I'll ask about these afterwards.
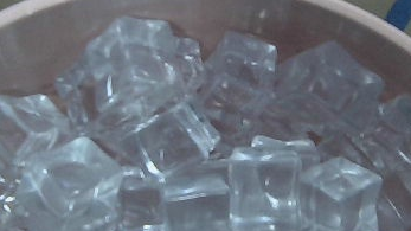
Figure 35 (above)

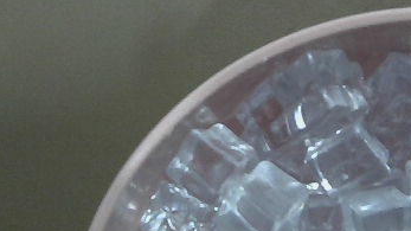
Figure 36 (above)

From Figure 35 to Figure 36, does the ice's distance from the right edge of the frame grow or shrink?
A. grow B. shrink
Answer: A.
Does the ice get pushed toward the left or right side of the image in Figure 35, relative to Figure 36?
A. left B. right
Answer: B.
